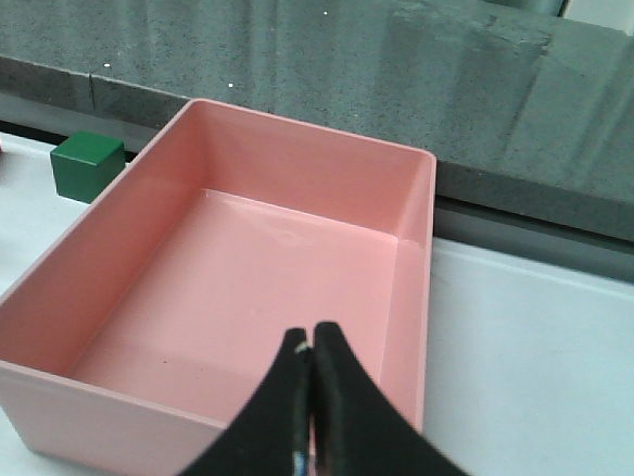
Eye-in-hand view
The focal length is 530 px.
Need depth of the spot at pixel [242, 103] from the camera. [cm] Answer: 53.1
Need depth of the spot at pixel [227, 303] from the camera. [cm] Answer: 44.2
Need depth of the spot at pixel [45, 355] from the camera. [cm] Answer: 33.9
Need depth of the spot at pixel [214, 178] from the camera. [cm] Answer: 54.7
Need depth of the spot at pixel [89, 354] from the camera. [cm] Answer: 38.5
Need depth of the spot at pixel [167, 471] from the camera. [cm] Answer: 30.6
